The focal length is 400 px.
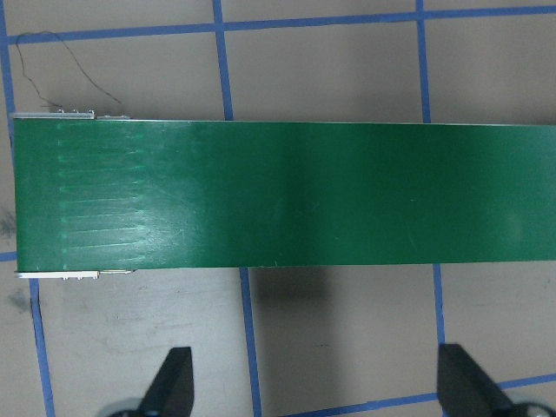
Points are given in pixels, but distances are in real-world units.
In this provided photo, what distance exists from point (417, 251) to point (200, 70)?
32.4 centimetres

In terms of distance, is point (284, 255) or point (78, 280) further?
point (78, 280)

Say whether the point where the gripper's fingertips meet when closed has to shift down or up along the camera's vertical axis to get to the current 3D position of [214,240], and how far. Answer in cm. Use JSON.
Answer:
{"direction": "up", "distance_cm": 2.5}

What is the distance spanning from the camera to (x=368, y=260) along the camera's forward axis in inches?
16.99

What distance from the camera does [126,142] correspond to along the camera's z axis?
15.93 inches

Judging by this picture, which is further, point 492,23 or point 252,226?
point 492,23

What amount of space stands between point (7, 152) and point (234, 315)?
0.32 metres

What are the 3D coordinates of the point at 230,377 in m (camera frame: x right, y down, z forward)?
(-0.063, 0.209, 0.495)

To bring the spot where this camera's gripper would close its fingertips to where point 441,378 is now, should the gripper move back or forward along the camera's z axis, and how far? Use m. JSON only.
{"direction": "back", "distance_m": 0.018}

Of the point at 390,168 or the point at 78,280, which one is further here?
the point at 78,280

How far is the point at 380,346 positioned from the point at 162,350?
0.889 ft

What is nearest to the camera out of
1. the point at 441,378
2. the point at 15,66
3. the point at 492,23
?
the point at 441,378

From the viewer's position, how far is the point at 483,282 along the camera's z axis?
521mm

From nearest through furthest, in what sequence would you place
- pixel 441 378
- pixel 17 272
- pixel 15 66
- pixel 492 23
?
1. pixel 441 378
2. pixel 17 272
3. pixel 15 66
4. pixel 492 23

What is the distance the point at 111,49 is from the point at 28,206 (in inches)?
7.92

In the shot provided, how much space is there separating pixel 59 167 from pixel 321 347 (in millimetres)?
362

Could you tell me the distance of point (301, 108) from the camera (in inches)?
19.22

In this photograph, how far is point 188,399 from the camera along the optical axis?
13.8 centimetres

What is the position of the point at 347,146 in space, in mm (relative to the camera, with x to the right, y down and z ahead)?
(69, -65, 427)

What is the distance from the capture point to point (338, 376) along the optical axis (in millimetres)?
508

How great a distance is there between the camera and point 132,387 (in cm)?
48.3

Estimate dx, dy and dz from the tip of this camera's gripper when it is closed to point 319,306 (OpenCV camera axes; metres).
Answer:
(0.035, 0.064, 0.341)

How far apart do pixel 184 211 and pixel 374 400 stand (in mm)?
342

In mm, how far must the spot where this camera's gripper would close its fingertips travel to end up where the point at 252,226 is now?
265

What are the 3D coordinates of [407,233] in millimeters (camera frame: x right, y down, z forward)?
(137, 28, 436)

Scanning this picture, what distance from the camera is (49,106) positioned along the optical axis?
460 mm

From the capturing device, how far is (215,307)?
0.49 m
